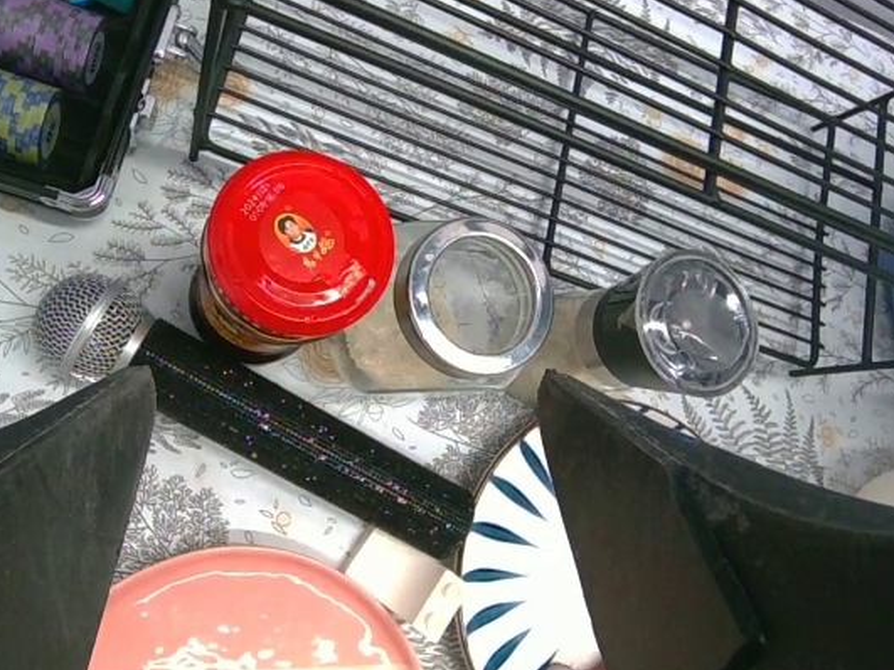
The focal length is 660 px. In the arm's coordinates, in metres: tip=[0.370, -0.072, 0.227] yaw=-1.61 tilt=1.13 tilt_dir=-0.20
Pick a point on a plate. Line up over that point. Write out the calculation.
Plate: pixel (236, 625)
Going straight down, the gripper lands at: (235, 424)
Error right in the image ≈ 0.010 m
Error up in the image ≈ -0.094 m
Image right, in the arm's axes = (cos(yaw), sin(yaw)) = (cos(-1.61), sin(-1.61)) = (-0.039, -0.999)
Image up, in the arm's axes = (-sin(yaw), cos(yaw)) = (0.999, -0.039)
Move = error right × image right + error up × image up = 0.010 × (-0.039, -0.999) + (-0.094) × (0.999, -0.039) = (-0.094, -0.006) m
Target = tip + move = (0.370, -0.072) + (-0.094, -0.006) = (0.276, -0.078) m
Length of the move = √((-0.094)² + (-0.006)²) = 0.094 m
Lined up before moving (within 0.02 m)? 0.094 ≥ 0.02, so no
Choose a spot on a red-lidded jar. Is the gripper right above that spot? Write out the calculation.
Red-lidded jar: pixel (300, 234)
Going straight down, the gripper lands at: (235, 424)
Error right in the image ≈ 0.005 m
Error up in the image ≈ 0.059 m
Image right, in the arm's axes = (cos(yaw), sin(yaw)) = (cos(-1.61), sin(-1.61)) = (-0.039, -0.999)
Image up, in the arm's axes = (-sin(yaw), cos(yaw)) = (0.999, -0.039)
Move = error right × image right + error up × image up = 0.005 × (-0.039, -0.999) + 0.059 × (0.999, -0.039) = (0.059, -0.007) m
Target = tip + move = (0.370, -0.072) + (0.059, -0.007) = (0.429, -0.079) m
Length of the move = √(0.059² + (-0.007)²) = 0.059 m
Lined up (within 0.02 m)? 0.059 ≥ 0.02, so no
